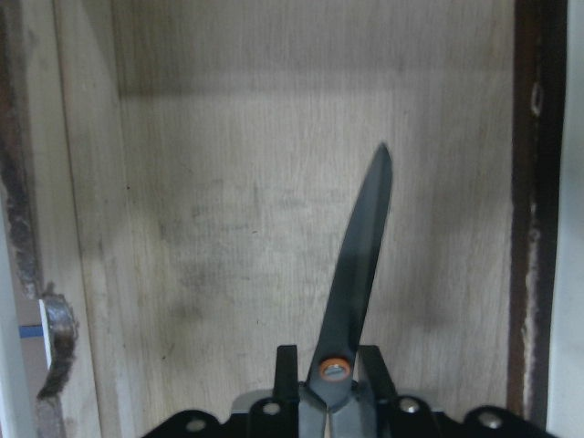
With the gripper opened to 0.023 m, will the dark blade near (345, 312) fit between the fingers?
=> Yes
